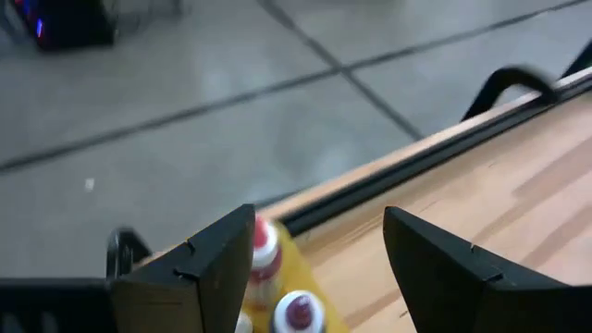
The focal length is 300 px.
The arm's lateral step to align the jaws with the small bottle at (299, 313) is 1 centimetre to the left.
The forward distance from the fingertips along the tool axis to the small bottle at (299, 313) is 3 centimetres.
In the gripper's frame, the small bottle at (299, 313)'s up/down displacement from the approach line is 7 centimetres down.
